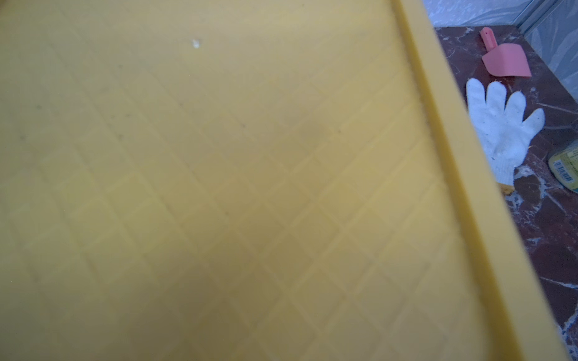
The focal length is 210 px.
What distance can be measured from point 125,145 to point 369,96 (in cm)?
7.7

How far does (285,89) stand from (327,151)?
0.082 ft

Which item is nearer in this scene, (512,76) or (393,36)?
(393,36)

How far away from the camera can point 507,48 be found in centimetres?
40.5

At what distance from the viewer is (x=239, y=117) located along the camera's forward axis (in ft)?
0.216

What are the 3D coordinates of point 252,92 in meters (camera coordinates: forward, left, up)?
(0.070, 0.012, 0.027)

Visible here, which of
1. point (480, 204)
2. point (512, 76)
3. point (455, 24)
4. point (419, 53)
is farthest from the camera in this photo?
point (455, 24)

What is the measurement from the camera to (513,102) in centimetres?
38.3

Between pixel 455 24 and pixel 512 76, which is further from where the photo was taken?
pixel 455 24

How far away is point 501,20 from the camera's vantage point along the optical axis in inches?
20.22

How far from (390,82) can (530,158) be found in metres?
0.440

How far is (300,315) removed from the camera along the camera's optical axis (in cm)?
4.7

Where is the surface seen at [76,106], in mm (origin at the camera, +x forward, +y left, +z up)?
(62, 65, 21)

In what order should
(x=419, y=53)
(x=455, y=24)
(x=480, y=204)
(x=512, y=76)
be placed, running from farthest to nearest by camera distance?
(x=455, y=24), (x=512, y=76), (x=419, y=53), (x=480, y=204)

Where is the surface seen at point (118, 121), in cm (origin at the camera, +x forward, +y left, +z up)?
(6.1, 5.1, 1.6)

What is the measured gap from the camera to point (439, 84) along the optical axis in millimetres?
71

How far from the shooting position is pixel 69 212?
0.051m

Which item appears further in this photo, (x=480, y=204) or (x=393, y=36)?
(x=393, y=36)

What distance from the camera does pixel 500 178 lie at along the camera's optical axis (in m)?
0.319

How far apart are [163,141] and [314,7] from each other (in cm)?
7.7

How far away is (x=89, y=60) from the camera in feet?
0.228

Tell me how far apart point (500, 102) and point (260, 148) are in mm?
512

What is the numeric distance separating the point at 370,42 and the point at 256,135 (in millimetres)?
57
